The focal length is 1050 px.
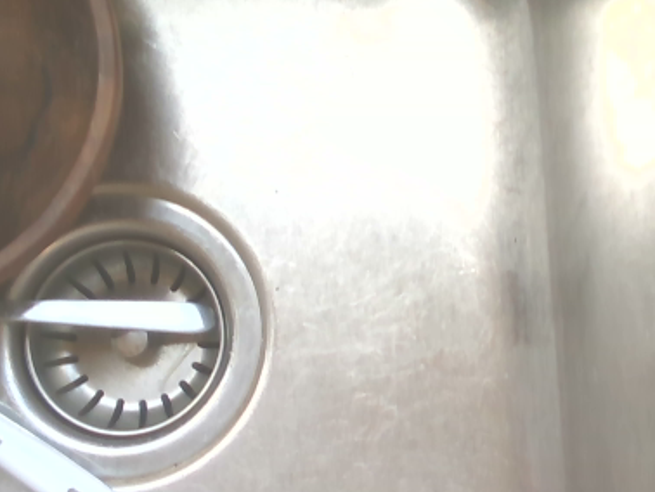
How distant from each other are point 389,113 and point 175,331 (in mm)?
120

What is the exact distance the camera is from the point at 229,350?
1.342ft

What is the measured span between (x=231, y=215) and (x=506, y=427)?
0.443 ft

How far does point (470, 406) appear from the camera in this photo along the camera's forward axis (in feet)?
1.316

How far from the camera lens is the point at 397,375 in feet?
1.326

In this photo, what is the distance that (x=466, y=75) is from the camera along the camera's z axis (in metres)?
0.416

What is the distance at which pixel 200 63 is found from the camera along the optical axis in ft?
1.383

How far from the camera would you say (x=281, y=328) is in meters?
0.408

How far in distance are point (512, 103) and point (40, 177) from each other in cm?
18.3

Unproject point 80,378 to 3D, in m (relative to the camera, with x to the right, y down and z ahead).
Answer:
(-0.096, 0.052, 0.416)

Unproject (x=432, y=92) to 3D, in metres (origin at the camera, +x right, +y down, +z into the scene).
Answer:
(0.041, -0.060, 0.416)

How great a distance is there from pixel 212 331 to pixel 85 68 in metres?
0.110

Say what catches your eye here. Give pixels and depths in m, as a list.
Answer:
- white-handled utensil (30, 461): 0.398 m

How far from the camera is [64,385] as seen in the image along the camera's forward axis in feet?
1.362

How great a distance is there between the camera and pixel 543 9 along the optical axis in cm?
39.5
